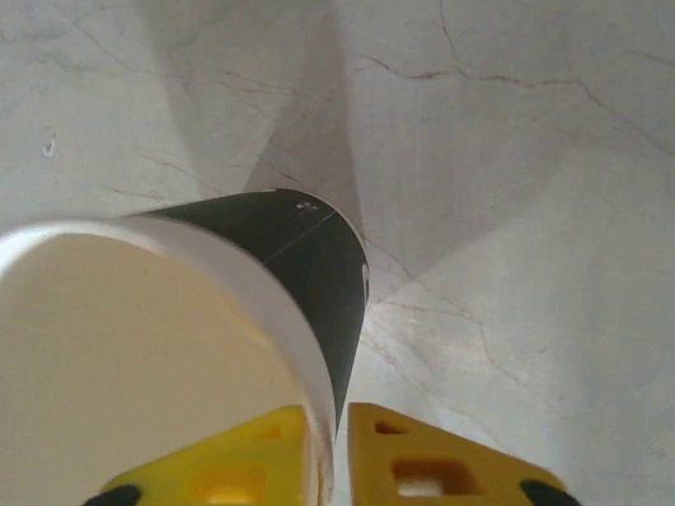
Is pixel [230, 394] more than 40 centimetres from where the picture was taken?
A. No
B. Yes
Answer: A
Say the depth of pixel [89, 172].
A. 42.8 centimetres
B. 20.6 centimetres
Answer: B
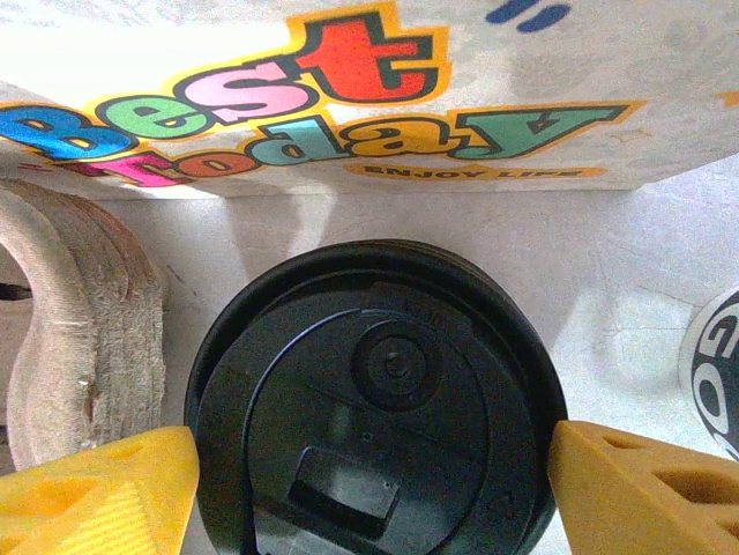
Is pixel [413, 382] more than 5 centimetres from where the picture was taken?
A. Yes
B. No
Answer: A
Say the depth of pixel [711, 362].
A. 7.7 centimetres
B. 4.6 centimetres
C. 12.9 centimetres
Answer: C
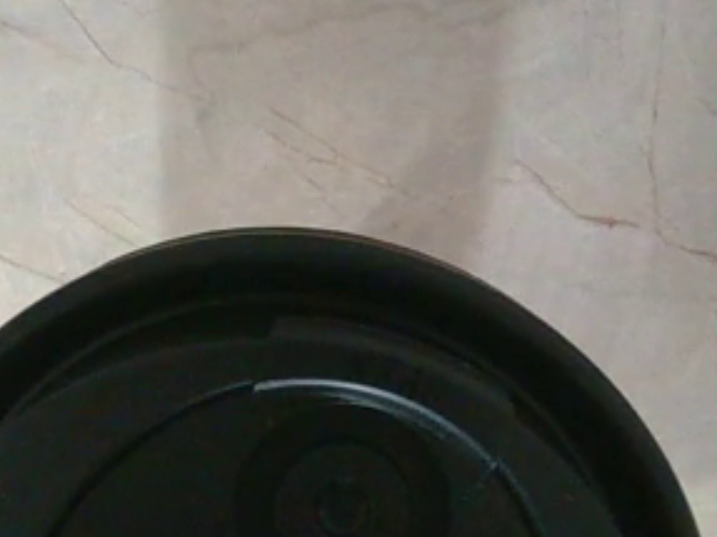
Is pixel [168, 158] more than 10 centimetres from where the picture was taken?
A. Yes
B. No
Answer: A
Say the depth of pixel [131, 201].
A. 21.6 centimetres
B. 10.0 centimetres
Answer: A
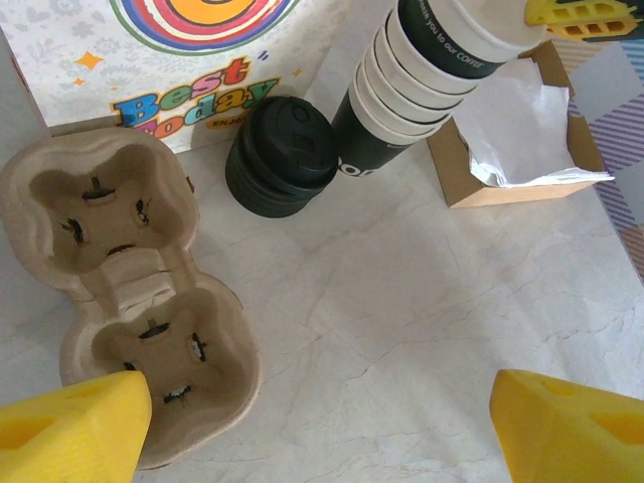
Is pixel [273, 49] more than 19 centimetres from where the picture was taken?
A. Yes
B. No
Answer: A
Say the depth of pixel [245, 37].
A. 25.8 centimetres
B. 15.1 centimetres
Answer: A
